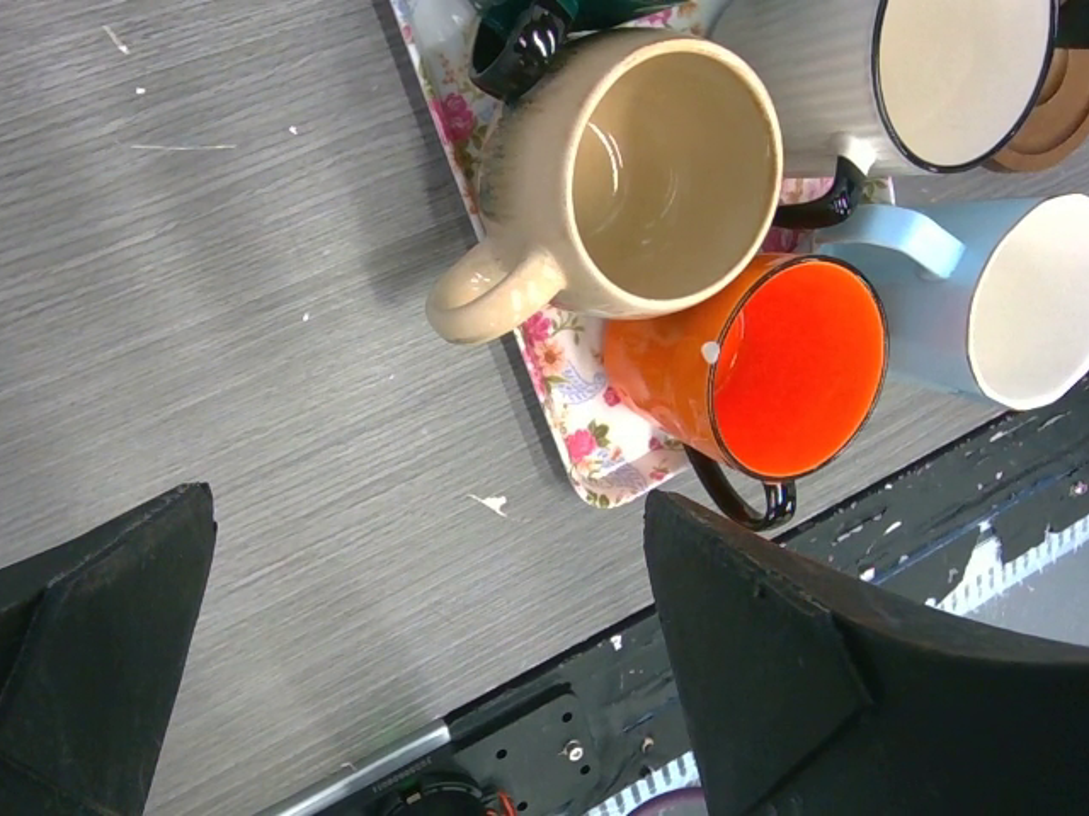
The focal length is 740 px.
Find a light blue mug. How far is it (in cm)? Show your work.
Position in the image: (992, 272)
Endpoints: (968, 203), (978, 396)
Size in the image = √((978 − 968)² + (396 − 203)²) = 193 px
True size ≈ 7.5 cm
Distance from the camera = focal length × true size / size in the image = 740 × 7.5 / 193 = 28.8 cm
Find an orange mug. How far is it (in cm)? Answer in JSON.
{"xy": [752, 373], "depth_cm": 34.7}
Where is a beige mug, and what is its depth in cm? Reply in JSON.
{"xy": [632, 152], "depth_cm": 29.6}
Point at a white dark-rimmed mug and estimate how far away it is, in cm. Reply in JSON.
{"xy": [902, 77], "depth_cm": 25.9}
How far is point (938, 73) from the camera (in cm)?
26.6
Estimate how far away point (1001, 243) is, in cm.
26.5
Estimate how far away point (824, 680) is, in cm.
8.0
